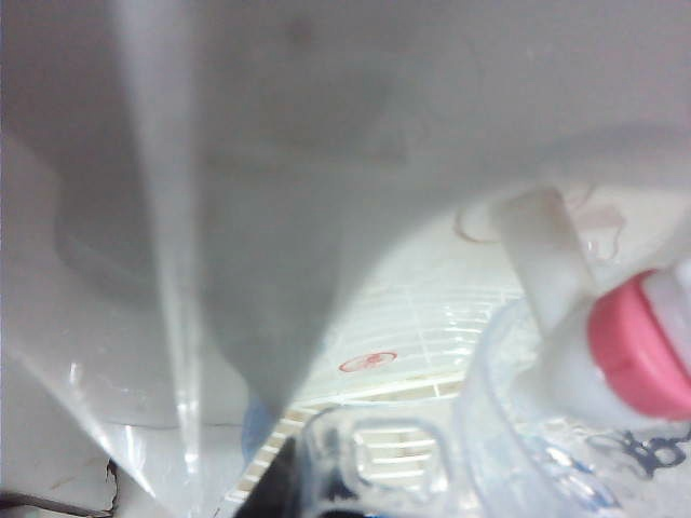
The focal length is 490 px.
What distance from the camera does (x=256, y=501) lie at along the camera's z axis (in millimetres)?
78

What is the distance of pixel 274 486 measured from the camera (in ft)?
0.268
